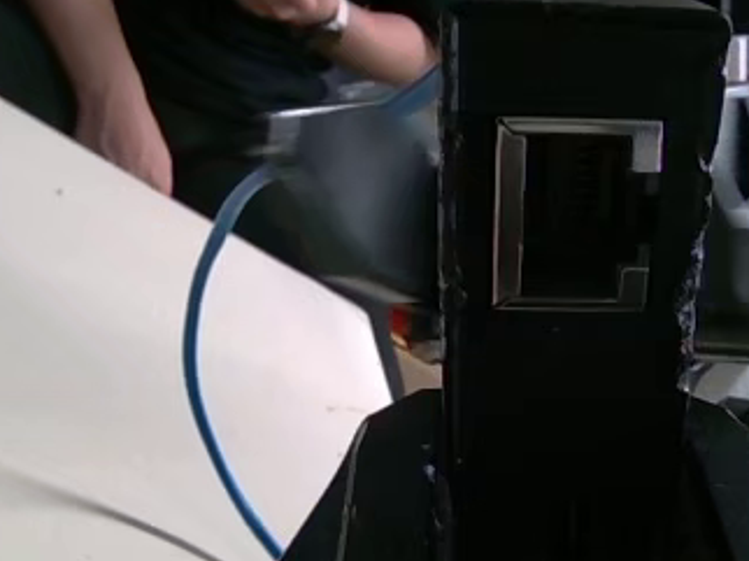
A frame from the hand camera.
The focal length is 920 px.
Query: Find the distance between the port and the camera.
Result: ~7.8 cm
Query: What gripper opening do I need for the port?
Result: ~1.3 cm
